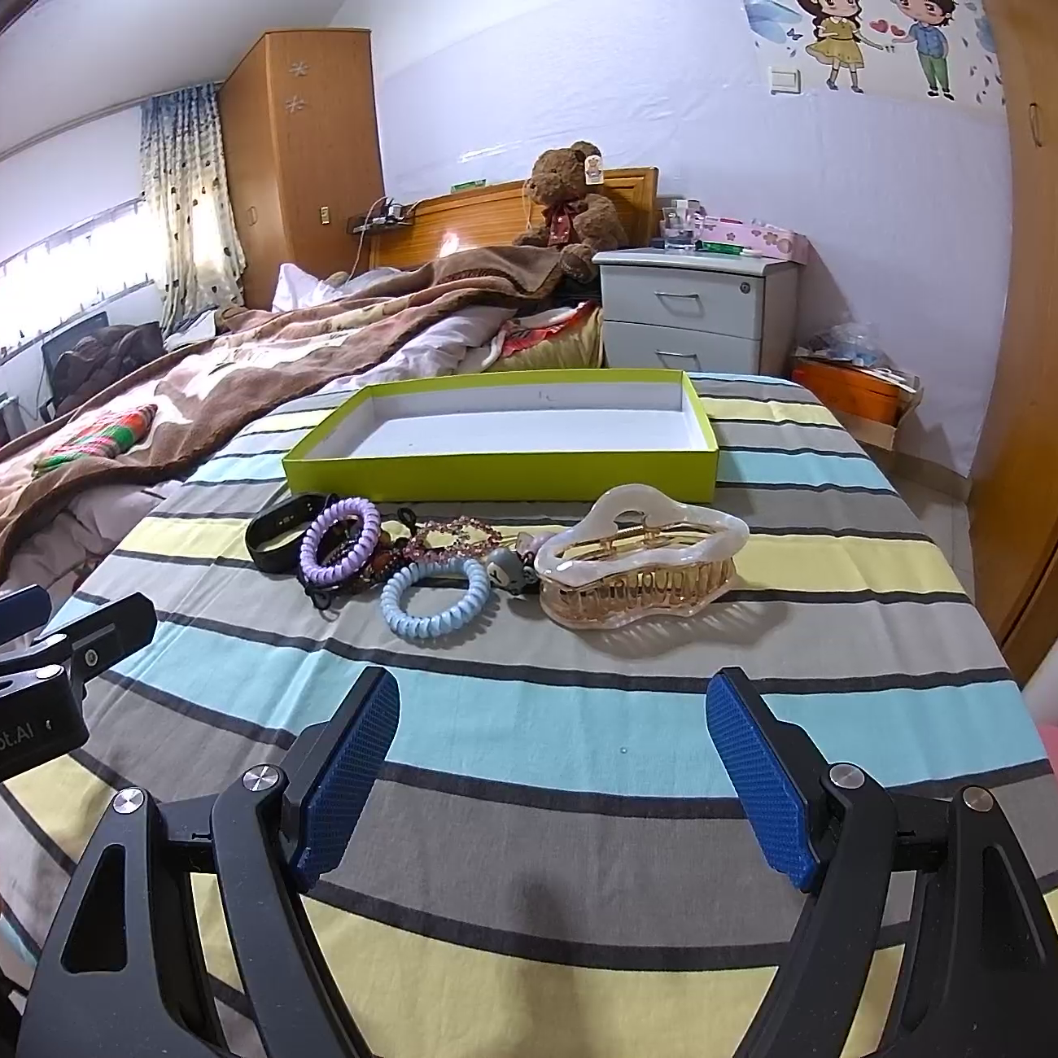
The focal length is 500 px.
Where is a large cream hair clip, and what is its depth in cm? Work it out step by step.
Location: (604, 574)
Endpoints: (536, 569), (748, 535)
Size in the image = √((748 − 536)² + (569 − 535)²) = 215 px
Actual size ≈ 8.9 cm
Distance = focal length × actual size ÷ size in the image = 500 × 8.9 ÷ 215 = 20.7 cm
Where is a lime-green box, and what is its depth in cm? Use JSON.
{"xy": [509, 435], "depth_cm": 37.0}
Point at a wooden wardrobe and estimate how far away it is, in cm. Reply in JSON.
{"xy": [301, 148], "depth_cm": 149.8}
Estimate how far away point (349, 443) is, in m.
0.382
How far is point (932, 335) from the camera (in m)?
0.982
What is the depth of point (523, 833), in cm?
14.0
